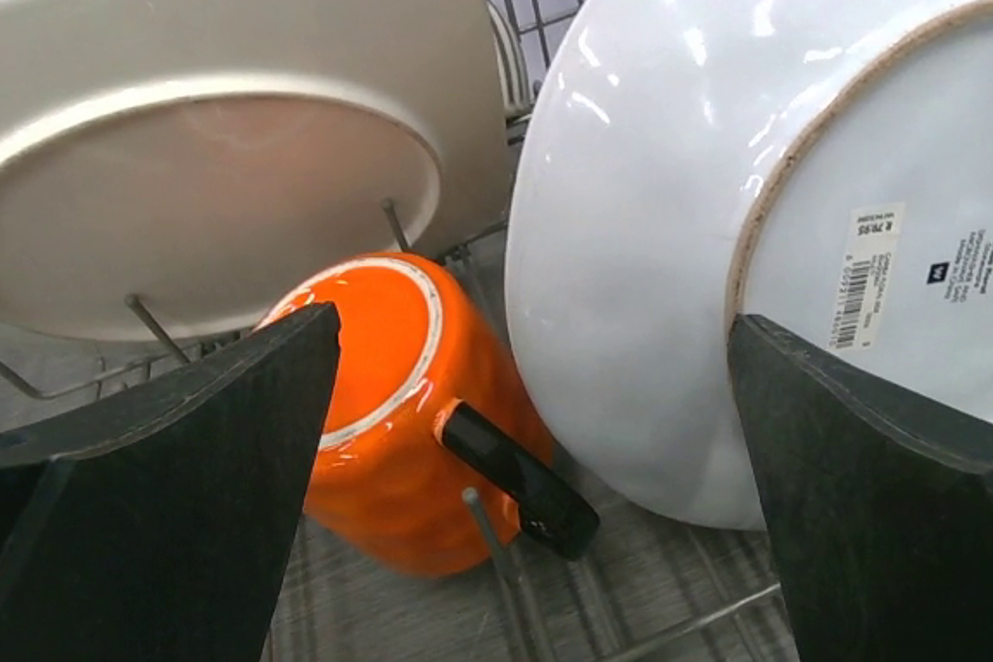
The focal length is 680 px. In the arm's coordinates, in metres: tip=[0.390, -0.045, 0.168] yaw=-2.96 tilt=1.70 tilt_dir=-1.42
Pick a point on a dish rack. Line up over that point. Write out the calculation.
Dish rack: at (664, 593)
Where the gripper would land: (550, 408)
Error right in the image: about 0.023 m
Error up in the image: about 0.001 m
Image right, in the arm's axes = (cos(yaw), sin(yaw)) = (cos(-2.96), sin(-2.96)) = (-0.984, -0.181)
Image up, in the arm's axes = (-sin(yaw), cos(yaw)) = (0.181, -0.984)
Move = error right * image right + error up * image up = 0.023 * (-0.984, -0.181) + 0.001 * (0.181, -0.984) = (-0.022, -0.005) m
New position = tip + move = (0.390, -0.045) + (-0.022, -0.005) = (0.368, -0.050) m
Length of the move = sqrt((-0.022)^2 + (-0.005)^2) = 0.023 m
Lined up before moving (within 0.02 m)? 0.023 >= 0.02, so no
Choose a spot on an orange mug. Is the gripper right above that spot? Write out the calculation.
Orange mug: at (429, 382)
Where the gripper would land: (550, 408)
Error right in the image: about -0.035 m
Error up in the image: about 0.016 m
Image right, in the arm's axes = (cos(yaw), sin(yaw)) = (cos(-2.96), sin(-2.96)) = (-0.984, -0.181)
Image up, in the arm's axes = (-sin(yaw), cos(yaw)) = (0.181, -0.984)
Move = error right * image right + error up * image up = -0.035 * (-0.984, -0.181) + 0.016 * (0.181, -0.984) = (0.037, -0.009) m
New position = tip + move = (0.390, -0.045) + (0.037, -0.009) = (0.427, -0.054) m
Length of the move = sqrt(0.037^2 + (-0.009)^2) = 0.038 m
Lined up (within 0.02 m)? 0.038 >= 0.02, so no
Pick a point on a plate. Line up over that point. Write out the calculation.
Plate: at (812, 121)
Where the gripper would land: (550, 408)
Error right in the image: about 0.062 m
Error up in the image: about 0.014 m
Image right, in the arm's axes = (cos(yaw), sin(yaw)) = (cos(-2.96), sin(-2.96)) = (-0.984, -0.181)
Image up, in the arm's axes = (-sin(yaw), cos(yaw)) = (0.181, -0.984)
Move = error right * image right + error up * image up = 0.062 * (-0.984, -0.181) + 0.014 * (0.181, -0.984) = (-0.058, -0.025) m
New position = tip + move = (0.390, -0.045) + (-0.058, -0.025) = (0.332, -0.070) m
Length of the move = sqrt((-0.058)^2 + (-0.025)^2) = 0.063 m
Lined up before moving (within 0.02 m)? 0.063 >= 0.02, so no
